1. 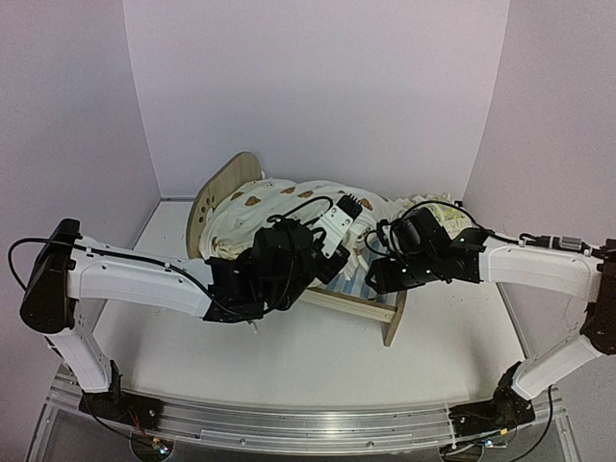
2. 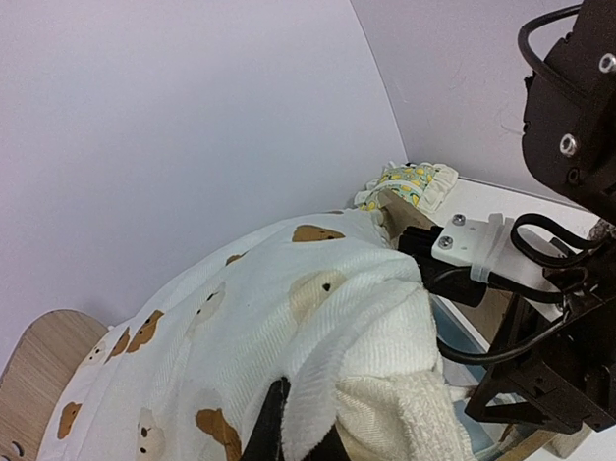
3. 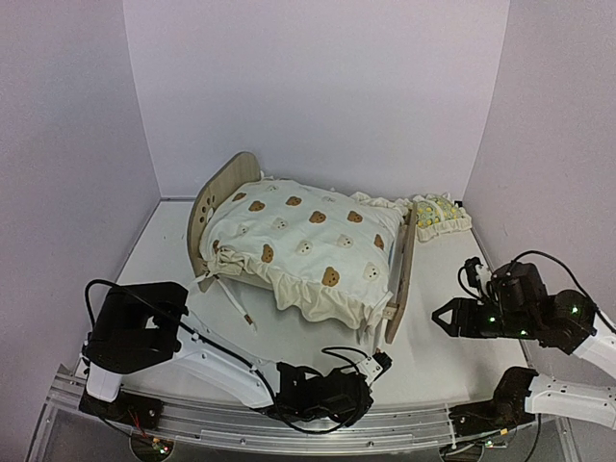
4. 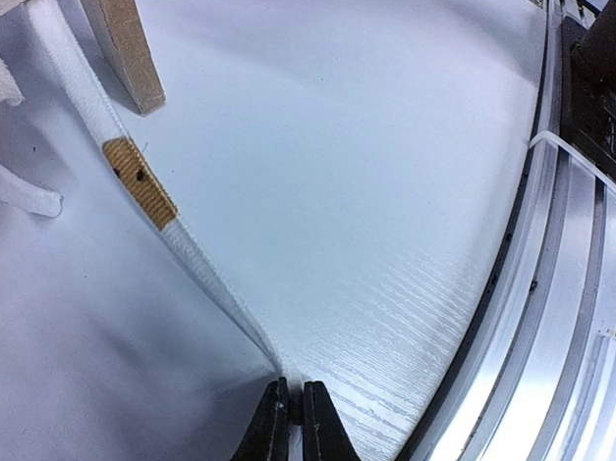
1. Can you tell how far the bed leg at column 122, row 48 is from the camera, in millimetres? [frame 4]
Roughly 97mm.
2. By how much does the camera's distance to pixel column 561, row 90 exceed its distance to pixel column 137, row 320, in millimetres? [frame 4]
58mm farther.
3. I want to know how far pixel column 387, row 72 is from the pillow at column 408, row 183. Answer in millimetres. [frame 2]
Roughly 269mm.
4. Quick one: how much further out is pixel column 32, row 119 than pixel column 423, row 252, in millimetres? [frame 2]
By about 231mm.
